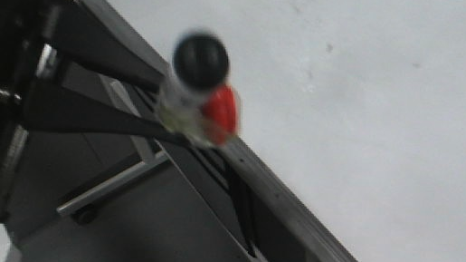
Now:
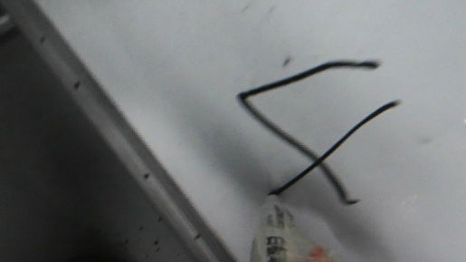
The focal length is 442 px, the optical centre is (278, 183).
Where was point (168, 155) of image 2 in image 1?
[255, 142]
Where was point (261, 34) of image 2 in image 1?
[312, 45]
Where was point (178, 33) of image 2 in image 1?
[261, 62]
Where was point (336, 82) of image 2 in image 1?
[359, 55]
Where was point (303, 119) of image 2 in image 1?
[342, 84]
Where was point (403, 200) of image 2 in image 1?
[413, 112]
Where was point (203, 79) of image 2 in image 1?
[277, 84]
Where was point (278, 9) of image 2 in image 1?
[320, 27]
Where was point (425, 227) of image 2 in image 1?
[431, 125]
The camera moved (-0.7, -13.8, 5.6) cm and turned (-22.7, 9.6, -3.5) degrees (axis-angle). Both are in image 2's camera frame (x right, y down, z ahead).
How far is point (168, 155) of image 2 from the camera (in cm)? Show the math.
Same point in image 1: (255, 142)
Lens distortion: small
Without the rotation = (255, 142) rotated by (22.7, -9.6, 3.5) degrees = (179, -60)
Parallax in y = -60 − 155 = -215 px
Pixels from centre = -60 − 183 = -243 px
Depth = (focal length × move down − pixels from centre × move ahead) ÷ parallax = (442 × (-13.8) − (-243) × 5.6) ÷ (-215) = (-6099.6 − (-1360.8)) ÷ (-215) = -4738.8 ÷ (-215) = 22.0 cm
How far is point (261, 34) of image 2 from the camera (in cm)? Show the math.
Same point in image 1: (312, 45)
Lens distortion: small
Without the rotation = (312, 45) rotated by (22.7, -9.6, 3.5) degrees = (253, -188)
Parallax in y = -188 − 34 = -222 px
Pixels from centre = -188 − 183 = -371 px
Depth = (focal length × move down − pixels from centre × move ahead) ÷ parallax = (442 × (-13.8) − (-371) × 5.6) ÷ (-222) = (-6099.6 − (-2077.6)) ÷ (-222) = -4022 ÷ (-222) = 18.1 cm
